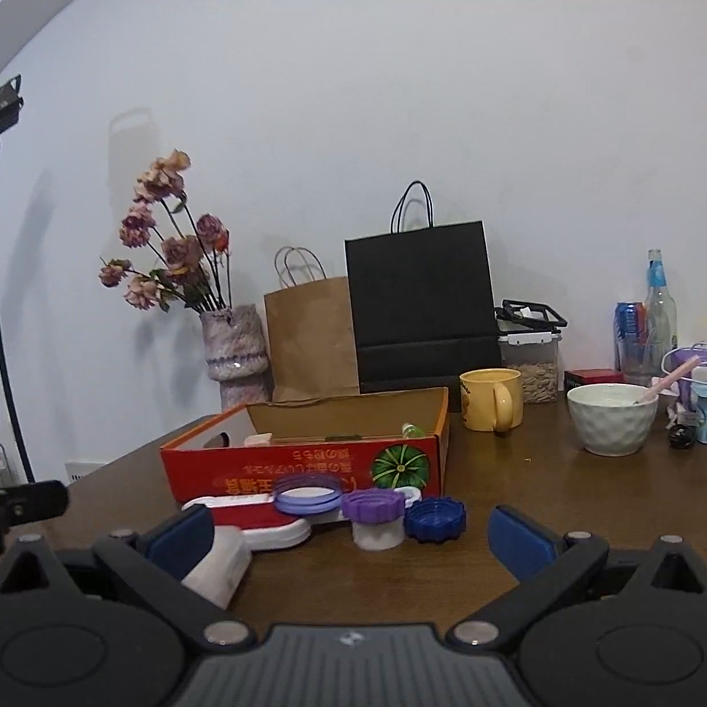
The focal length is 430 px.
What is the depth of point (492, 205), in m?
0.721
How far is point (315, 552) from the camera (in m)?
0.349
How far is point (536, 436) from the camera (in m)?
0.539
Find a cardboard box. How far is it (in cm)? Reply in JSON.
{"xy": [347, 424], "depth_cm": 64.6}
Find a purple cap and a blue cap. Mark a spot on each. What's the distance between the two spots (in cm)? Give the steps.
Purple cap: pixel (376, 504), depth: about 32.7 cm
Blue cap: pixel (433, 520), depth: about 33.7 cm
Gap in the image plane: about 5.0 cm
Depth gap = 33.7 - 32.7 = 1.0 cm
Total distance = sqrt(gap in the image plane^2 + depth gap^2) = sqrt(5.0^2 + 1.0^2) = 5.1 cm
